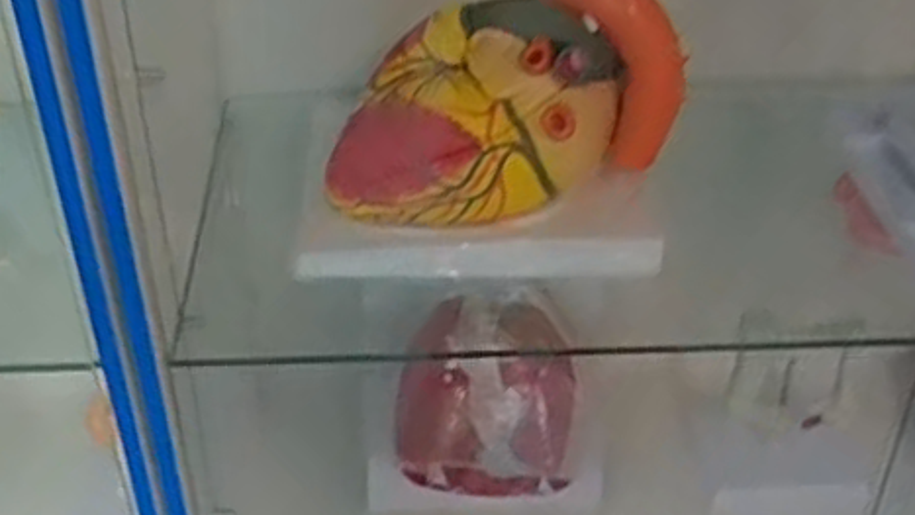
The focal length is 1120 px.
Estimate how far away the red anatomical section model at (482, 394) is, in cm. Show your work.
Edge pixels: (486, 296), (486, 497)
Physical size ≈ 19.9 cm
Apparent size = 497 − 296 = 201 px
Distance = focal length × physical size ÷ apparent size = 1120 × 19.9 ÷ 201 = 110.9 cm
